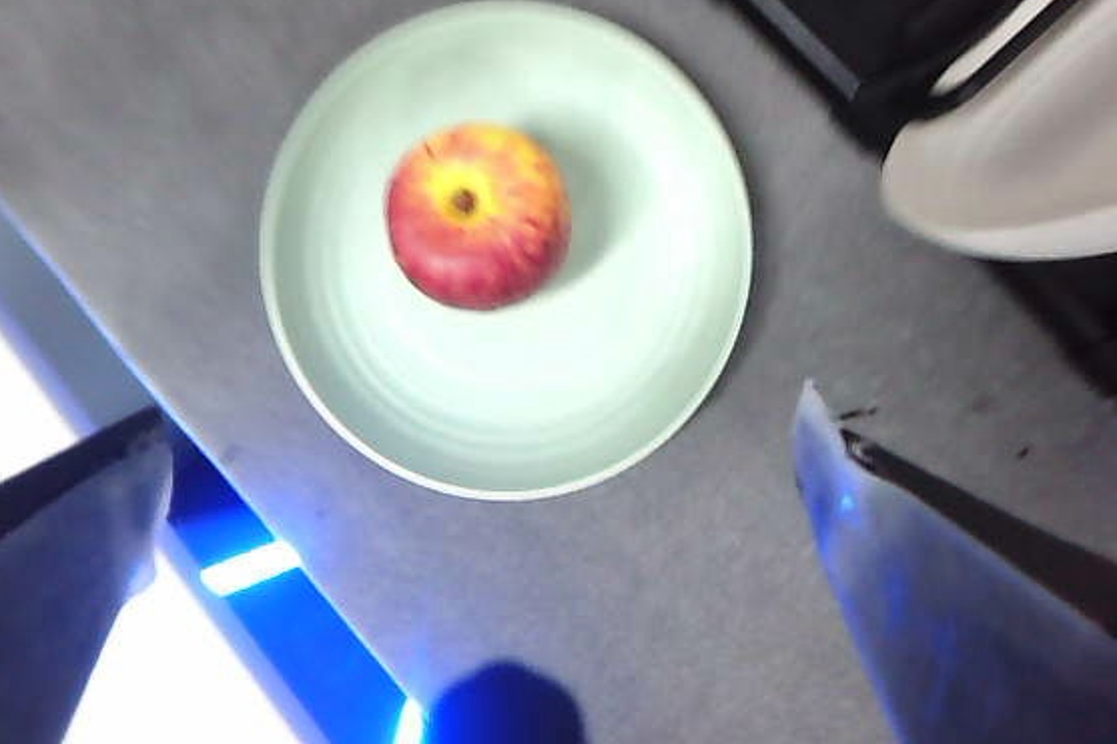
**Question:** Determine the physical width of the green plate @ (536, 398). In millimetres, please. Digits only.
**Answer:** 199

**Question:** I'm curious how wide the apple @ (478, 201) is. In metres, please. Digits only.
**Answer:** 0.066

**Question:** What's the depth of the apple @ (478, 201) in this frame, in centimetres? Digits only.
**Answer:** 32.1

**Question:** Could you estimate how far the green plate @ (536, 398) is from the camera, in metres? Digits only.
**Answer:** 0.377

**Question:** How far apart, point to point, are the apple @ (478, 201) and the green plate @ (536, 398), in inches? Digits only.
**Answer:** 3.9

